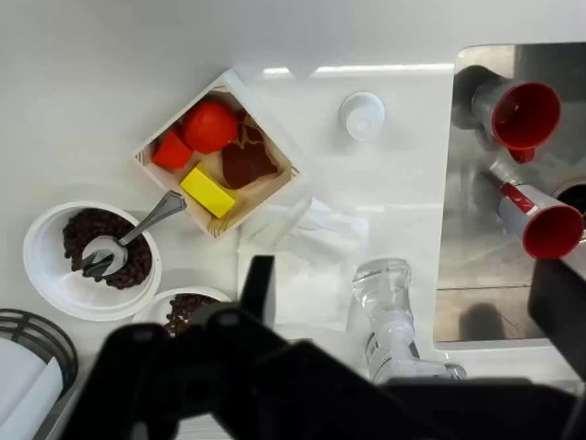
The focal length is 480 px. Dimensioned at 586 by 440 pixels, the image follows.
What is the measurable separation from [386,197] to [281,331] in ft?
0.769

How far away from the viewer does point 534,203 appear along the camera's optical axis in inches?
26.21

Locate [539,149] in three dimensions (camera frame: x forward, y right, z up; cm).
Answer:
(72.2, 38.0, 10.9)

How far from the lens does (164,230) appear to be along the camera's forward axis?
60.6cm

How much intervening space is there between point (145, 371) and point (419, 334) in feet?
2.033

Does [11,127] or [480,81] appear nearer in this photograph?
[11,127]

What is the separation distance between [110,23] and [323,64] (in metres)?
0.232

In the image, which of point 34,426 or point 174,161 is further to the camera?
point 34,426

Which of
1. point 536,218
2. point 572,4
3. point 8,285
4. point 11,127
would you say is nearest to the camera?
point 572,4

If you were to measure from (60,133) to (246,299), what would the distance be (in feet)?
1.714

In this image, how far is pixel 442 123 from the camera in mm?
549

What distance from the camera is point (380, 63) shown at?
1.717 ft

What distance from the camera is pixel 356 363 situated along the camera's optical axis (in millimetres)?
680

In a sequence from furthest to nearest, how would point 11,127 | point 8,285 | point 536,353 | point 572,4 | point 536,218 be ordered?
point 536,353 > point 536,218 > point 8,285 > point 11,127 > point 572,4

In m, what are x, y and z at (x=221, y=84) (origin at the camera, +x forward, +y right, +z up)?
(0.477, -0.071, 0.135)

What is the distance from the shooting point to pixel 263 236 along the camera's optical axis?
0.589 metres

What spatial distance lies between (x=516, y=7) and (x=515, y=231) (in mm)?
337

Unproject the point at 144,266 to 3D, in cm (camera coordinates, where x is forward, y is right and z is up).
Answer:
(59.6, -18.3, -5.7)

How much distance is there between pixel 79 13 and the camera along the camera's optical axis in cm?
51.4

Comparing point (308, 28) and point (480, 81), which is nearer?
point (308, 28)

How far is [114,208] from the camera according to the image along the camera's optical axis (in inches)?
21.38

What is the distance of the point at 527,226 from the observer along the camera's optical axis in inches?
27.62

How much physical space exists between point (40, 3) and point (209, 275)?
357 millimetres
